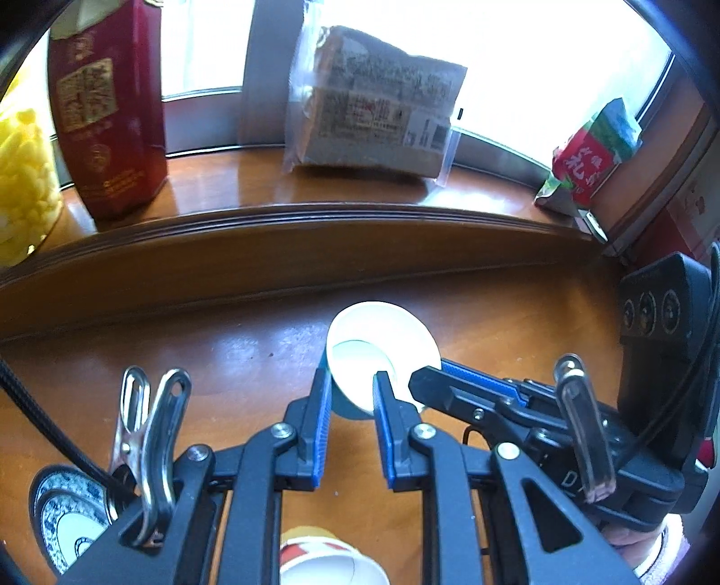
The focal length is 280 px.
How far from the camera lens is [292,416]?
0.297 feet

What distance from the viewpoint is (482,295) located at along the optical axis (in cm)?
32.6

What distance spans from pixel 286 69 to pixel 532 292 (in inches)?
16.89

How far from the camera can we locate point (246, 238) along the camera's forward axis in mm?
180

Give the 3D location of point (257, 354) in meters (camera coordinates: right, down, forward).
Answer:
(-0.077, 0.042, 0.218)

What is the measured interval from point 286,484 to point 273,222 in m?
0.161

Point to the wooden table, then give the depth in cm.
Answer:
(202, 360), 20.2 cm

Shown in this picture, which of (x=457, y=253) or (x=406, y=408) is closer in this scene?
(x=406, y=408)

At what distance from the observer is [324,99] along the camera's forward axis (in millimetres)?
156

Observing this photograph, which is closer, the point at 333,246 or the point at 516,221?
the point at 333,246

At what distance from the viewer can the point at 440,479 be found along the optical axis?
0.192ft

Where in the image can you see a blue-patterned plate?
(62,517)

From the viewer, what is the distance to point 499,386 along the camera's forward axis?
12.6 centimetres

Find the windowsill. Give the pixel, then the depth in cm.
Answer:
(269,189), 18.7 cm

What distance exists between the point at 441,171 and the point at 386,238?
0.090 meters

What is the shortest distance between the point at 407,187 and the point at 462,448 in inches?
8.73

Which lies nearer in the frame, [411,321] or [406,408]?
[406,408]

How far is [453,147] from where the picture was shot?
0.216 m

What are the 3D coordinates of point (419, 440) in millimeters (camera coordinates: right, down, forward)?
(21, 42, 75)

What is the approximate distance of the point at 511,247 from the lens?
0.320 m
